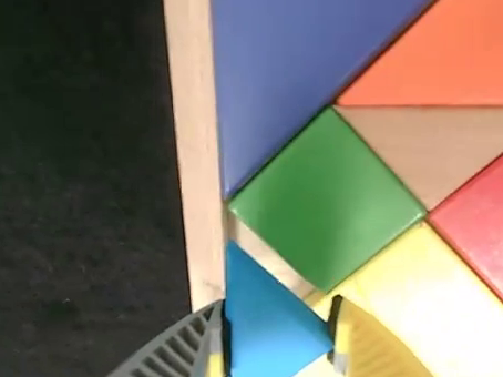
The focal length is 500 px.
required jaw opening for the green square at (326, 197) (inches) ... 1.4
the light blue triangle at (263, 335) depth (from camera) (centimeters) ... 11.4
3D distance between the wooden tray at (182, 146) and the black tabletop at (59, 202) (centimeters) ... 4.1
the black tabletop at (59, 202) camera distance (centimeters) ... 13.9
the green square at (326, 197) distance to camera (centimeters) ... 12.5
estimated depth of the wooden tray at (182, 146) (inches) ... 4.9
